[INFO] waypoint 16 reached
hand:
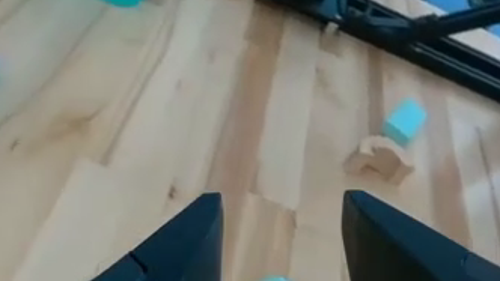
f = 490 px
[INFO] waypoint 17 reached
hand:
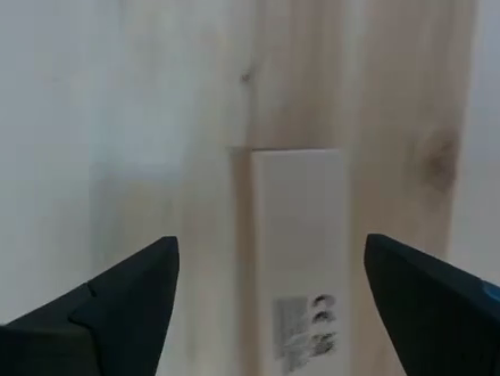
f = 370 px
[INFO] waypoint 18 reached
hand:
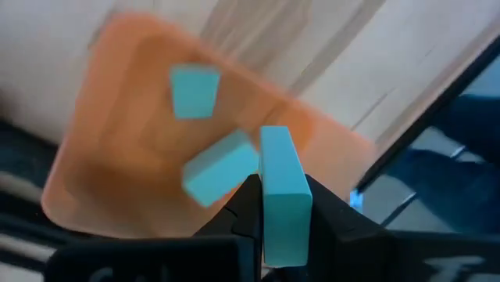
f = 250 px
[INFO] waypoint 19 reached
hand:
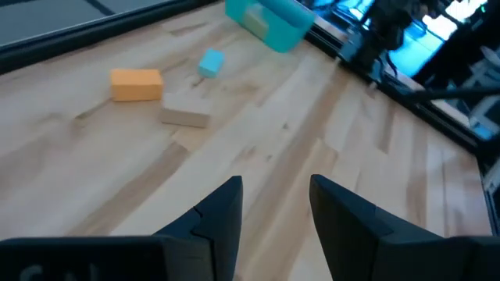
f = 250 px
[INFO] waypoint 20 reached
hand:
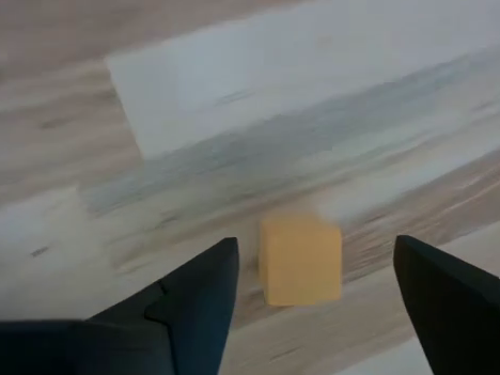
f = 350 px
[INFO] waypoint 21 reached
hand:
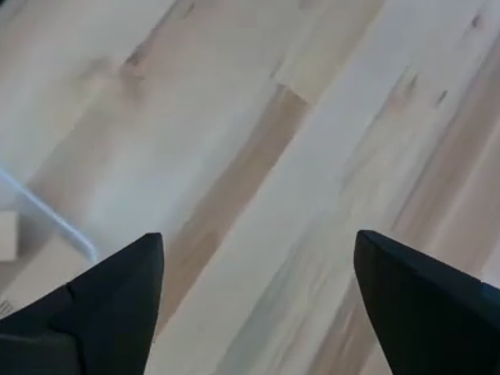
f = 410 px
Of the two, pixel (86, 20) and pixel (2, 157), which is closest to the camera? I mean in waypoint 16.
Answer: Pixel (2, 157).
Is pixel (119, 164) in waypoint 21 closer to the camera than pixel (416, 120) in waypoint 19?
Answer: Yes.
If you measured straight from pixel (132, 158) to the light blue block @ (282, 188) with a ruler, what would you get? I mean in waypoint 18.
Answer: 17.1 cm.
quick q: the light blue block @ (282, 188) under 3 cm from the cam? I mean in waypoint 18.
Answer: No.
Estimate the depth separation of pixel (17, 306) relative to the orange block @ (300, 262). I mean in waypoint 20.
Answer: 2.1 cm.
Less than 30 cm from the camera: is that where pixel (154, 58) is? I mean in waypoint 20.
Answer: Yes.
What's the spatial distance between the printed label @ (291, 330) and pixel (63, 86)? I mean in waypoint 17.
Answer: 11.5 cm.
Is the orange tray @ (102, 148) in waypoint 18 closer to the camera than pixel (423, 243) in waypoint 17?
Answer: No.
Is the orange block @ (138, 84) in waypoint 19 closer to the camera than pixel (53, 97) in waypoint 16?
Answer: Yes.
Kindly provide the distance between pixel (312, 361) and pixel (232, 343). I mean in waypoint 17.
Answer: 3.1 cm.
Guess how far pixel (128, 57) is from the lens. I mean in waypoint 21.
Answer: 29.4 cm.
